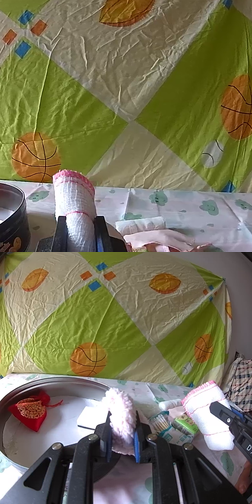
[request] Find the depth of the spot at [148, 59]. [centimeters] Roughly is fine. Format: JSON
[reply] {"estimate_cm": 45}
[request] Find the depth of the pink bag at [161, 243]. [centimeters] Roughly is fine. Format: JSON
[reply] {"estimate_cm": 23}
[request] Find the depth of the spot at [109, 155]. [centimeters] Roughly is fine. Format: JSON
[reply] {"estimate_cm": 49}
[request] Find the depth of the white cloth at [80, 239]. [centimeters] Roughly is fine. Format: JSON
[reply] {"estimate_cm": 8}
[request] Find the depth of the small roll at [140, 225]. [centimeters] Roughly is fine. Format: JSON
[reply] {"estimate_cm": 28}
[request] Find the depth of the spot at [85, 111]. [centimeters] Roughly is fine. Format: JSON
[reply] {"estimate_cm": 46}
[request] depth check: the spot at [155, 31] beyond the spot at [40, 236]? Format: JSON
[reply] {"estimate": true}
